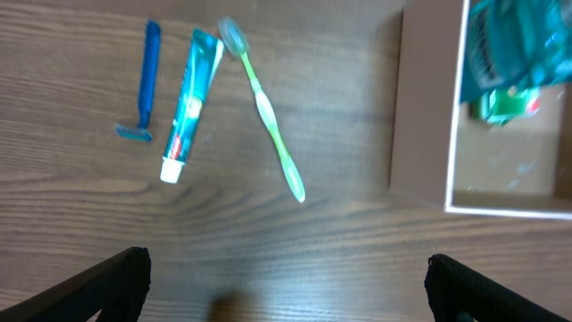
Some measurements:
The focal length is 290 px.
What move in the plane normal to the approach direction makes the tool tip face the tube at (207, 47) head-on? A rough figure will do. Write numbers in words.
left: three inches, up: two inches
